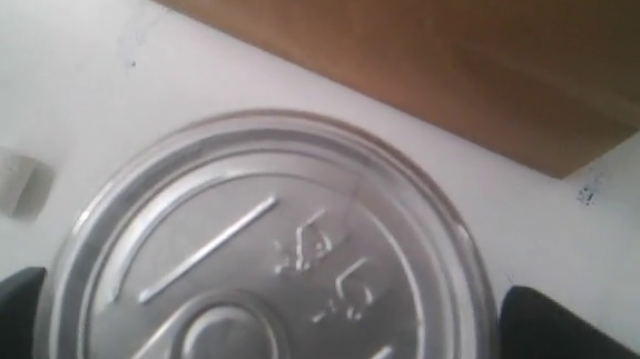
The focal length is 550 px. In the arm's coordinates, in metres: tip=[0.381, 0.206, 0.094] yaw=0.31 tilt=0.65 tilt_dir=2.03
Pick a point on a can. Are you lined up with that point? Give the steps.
Can: pixel (267, 295)
Going straight down, the gripper lands at: (279, 317)
Error right in the picture: about 0.000 m
Error up in the picture: about 0.003 m
Picture right, in the arm's axes = (cos(yaw), sin(yaw)) = (cos(0.31), sin(0.31)) = (0.952, 0.305)
Picture up, in the arm's axes = (-sin(yaw), cos(yaw)) = (-0.305, 0.952)
Move = error right * picture right + error up * picture up = 0.000 * (0.952, 0.305) + 0.003 * (-0.305, 0.952) = (-0.001, 0.003) m
New position = tip + move = (0.381, 0.206) + (-0.001, 0.003) = (0.380, 0.209) m
Distance to move = sqrt((-0.001)^2 + 0.003^2) = 0.003 m
Lined up (within 0.02 m)? 0.003 < 0.02, so yes
